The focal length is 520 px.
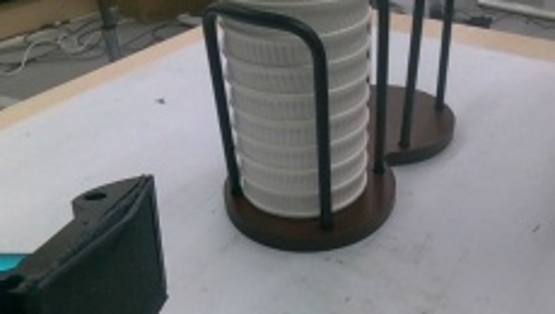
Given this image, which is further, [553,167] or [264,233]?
[553,167]

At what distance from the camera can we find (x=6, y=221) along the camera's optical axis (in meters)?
0.34

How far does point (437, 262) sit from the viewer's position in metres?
0.28

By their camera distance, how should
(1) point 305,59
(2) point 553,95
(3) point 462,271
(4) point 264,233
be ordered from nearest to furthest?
(1) point 305,59 → (3) point 462,271 → (4) point 264,233 → (2) point 553,95

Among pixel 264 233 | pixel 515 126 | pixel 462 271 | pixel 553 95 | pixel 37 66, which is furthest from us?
pixel 37 66

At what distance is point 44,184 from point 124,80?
16.2cm

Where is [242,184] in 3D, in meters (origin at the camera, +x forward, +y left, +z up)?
(0.314, 0.020, -0.017)

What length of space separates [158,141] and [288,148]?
0.539 feet

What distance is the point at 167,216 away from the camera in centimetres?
32.9

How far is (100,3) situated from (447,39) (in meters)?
1.42

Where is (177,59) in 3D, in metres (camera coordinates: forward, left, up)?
(0.544, 0.098, 0.097)

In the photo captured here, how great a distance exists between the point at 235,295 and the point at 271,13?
13.9 centimetres

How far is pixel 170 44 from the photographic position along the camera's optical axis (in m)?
0.64

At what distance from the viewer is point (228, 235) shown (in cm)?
30.7

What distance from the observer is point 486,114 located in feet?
1.37

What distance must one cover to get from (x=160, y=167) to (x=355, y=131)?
0.513ft

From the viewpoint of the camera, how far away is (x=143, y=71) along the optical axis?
0.52 m

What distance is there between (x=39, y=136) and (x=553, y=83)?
44.1cm

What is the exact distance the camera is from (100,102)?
0.47m

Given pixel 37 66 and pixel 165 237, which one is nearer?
pixel 165 237

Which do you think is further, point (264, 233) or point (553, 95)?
point (553, 95)

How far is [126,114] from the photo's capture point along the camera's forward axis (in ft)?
1.47

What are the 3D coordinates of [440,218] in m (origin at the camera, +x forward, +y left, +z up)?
(0.307, -0.099, -0.037)
